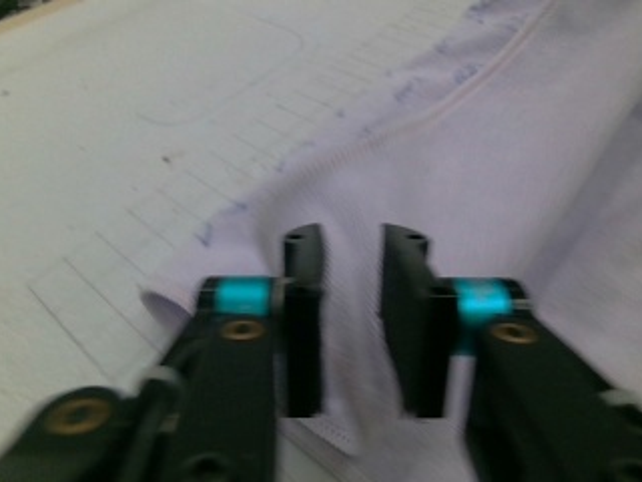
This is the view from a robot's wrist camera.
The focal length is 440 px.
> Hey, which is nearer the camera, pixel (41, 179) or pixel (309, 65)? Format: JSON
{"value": "pixel (41, 179)"}
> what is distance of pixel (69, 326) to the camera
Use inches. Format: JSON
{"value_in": 7.3}
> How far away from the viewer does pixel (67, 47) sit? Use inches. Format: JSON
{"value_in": 13.4}
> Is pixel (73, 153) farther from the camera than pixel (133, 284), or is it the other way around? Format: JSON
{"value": "pixel (73, 153)"}
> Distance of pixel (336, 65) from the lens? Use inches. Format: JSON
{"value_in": 12.2}
